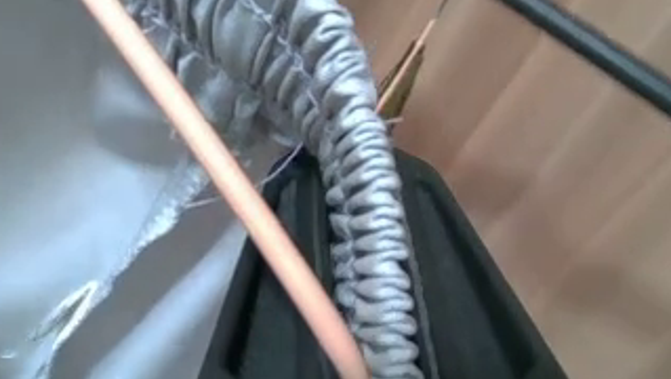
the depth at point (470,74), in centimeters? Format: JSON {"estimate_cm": 75.1}
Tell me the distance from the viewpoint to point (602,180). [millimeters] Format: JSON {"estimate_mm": 746}
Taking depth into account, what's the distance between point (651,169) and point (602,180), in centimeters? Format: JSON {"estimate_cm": 4.8}
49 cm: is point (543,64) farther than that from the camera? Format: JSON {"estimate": true}
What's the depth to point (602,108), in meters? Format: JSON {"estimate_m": 0.714}
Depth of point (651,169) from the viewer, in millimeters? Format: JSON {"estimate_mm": 720}
